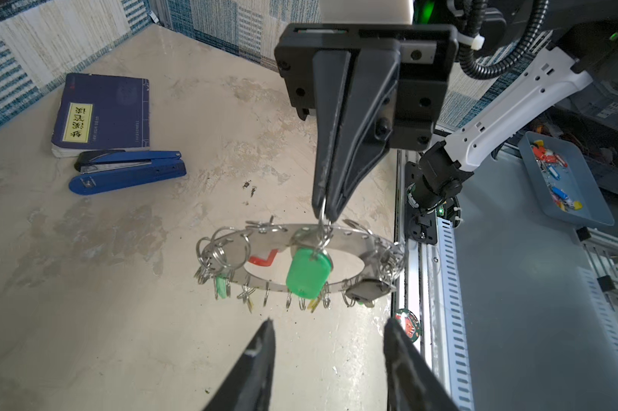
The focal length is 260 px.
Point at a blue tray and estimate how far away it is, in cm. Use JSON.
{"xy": [584, 218], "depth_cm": 65.0}
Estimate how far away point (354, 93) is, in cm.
12.8
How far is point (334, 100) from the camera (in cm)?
12.9
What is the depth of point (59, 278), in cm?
33.9
